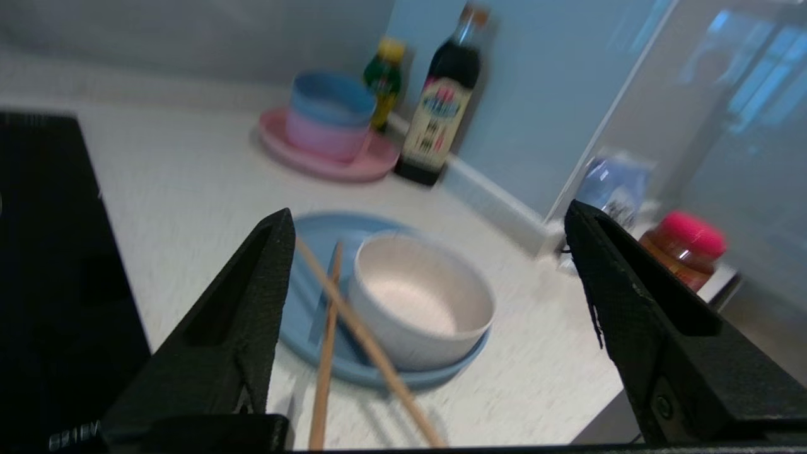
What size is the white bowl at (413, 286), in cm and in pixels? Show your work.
Real span ~ 12.3 cm
Opposite edges: (377, 235), (463, 356)
Span in the image = sqrt((463 - 377)**2 + (356 - 235)**2) = 148 px
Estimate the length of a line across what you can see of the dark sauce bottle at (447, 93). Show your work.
Real span ~ 6.4 cm
Opposite edges: (423, 85), (467, 101)
Span in the image = sqrt((467 - 423)**2 + (101 - 85)**2) = 47 px
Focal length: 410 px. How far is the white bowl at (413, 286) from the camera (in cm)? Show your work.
Distance = focal length * real span / span in the image = 410 * 12.3 / 148 = 34.1 cm
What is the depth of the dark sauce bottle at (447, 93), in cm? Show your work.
Distance = focal length * real span / span in the image = 410 * 6.4 / 47 = 55.8 cm
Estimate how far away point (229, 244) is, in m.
0.361
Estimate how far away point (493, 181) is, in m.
0.585
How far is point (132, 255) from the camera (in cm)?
31.1
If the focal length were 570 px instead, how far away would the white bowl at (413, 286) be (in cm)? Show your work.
Distance = focal length * real span / span in the image = 570 * 12.3 / 148 = 47.4 cm
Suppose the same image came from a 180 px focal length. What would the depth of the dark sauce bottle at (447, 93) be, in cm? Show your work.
Distance = focal length * real span / span in the image = 180 * 6.4 / 47 = 24.5 cm
